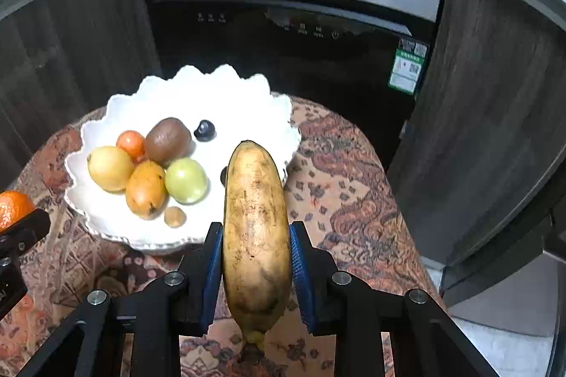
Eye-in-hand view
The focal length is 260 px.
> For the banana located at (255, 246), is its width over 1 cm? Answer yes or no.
Yes
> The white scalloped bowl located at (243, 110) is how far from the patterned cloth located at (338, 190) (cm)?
16.5
